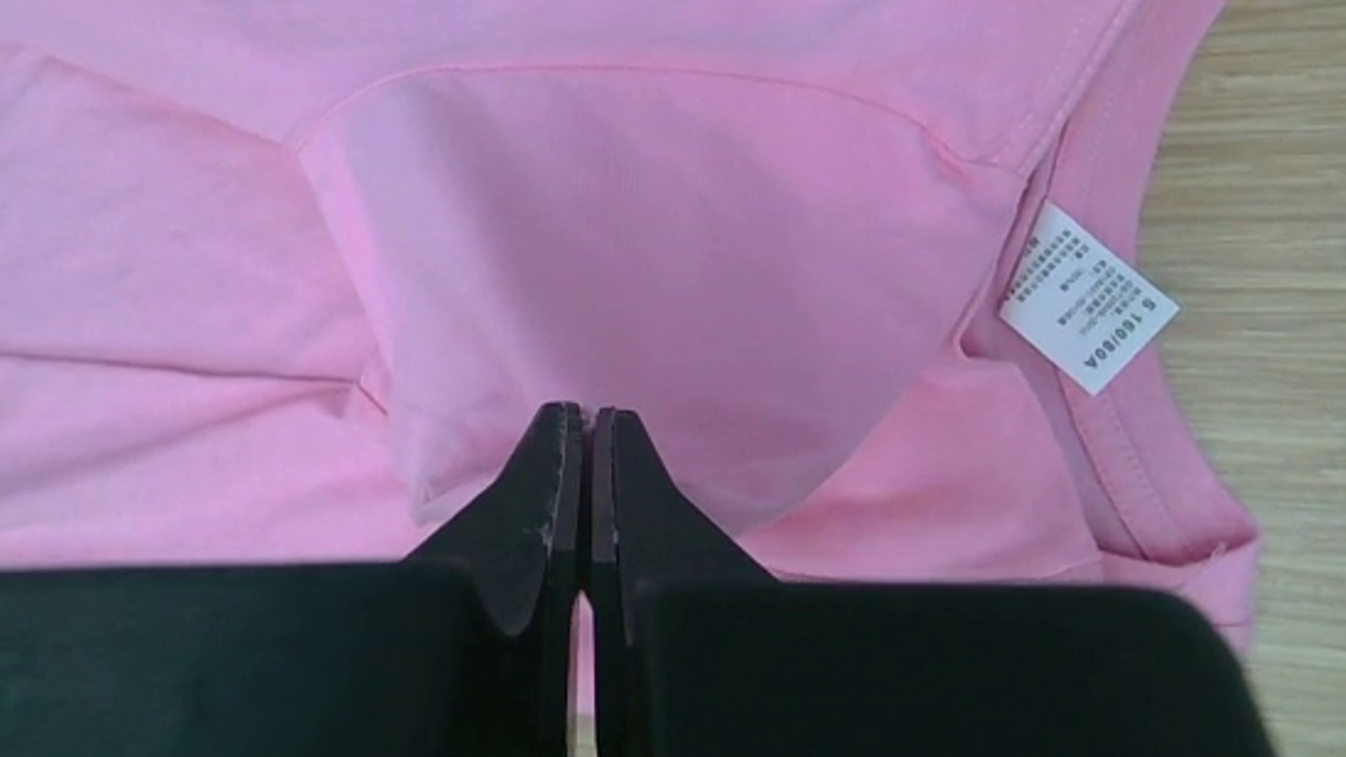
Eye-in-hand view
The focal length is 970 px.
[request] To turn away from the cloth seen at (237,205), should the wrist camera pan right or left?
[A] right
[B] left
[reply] A
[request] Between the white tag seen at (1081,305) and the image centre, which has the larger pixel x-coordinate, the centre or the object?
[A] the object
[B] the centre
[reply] A
